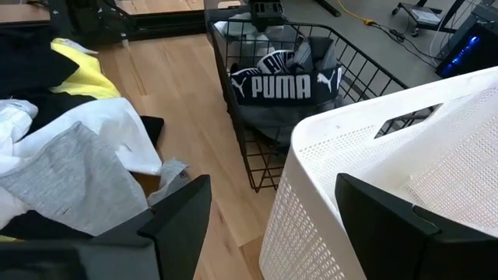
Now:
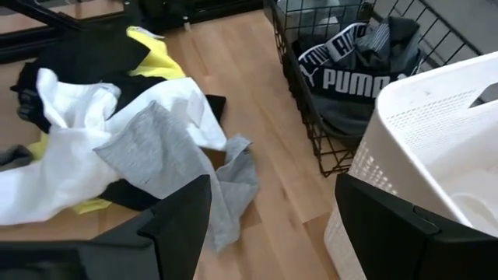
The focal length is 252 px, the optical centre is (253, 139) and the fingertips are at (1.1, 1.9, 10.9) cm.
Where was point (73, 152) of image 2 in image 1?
out of view
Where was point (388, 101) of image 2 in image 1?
[302, 135]
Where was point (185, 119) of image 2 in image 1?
[115, 142]
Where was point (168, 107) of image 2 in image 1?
[95, 129]
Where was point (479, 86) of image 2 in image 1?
[379, 122]
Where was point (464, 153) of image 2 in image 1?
[377, 175]
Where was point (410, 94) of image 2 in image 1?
[323, 128]
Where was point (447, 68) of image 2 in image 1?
[352, 106]
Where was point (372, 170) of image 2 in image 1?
[291, 197]
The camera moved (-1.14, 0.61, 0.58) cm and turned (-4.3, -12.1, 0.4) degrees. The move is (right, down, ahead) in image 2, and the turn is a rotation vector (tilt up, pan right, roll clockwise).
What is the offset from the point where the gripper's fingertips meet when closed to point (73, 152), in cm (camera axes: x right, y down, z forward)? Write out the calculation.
In image 1: out of view, so can't triangulate
Estimated depth ≈ 25.4 cm
Right of the camera ≈ -18.4 cm
Down from the camera ≈ 1.3 cm
Offset = (right, down, depth) - fingertips = (-18.4, 1.3, 25.4) - (1.1, 1.9, 10.9) = (-19.5, -0.6, 14.5) cm
Between the fingers? no
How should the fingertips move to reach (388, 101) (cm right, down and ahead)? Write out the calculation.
In image 1: (302, 135)
Lens distortion: small
Corrected for the turn = (302, 135) rotated by (4.3, 12.1, -0.4) degrees = (361, 114)
Disparity in x = 361 - 388 = -27 px
Pixels from centre = 361 - 253 = 108 px
Depth = (focal length × move right - pixels from centre × move ahead) / disparity = (252 × (-1.14) - 108 × 0.58) / (-27) = (-287.28 - 62.64) / (-27) = -349.92 / (-27) = 13.0 cm
Right of the camera = (x - centre x) × depth / focal length = (388 - 253) × 13.0 / 252 = 7.0 cm
Down from the camera = (y - centre y) × depth / focal length = (101 - 139) × 13.0 / 252 = -2.0 cm
Offset = (right, down, depth) - fingertips = (7.0, -2.0, 13.0) - (1.1, 1.9, 10.9) = (5.9, -3.9, 2.1) cm
Between the fingers? no
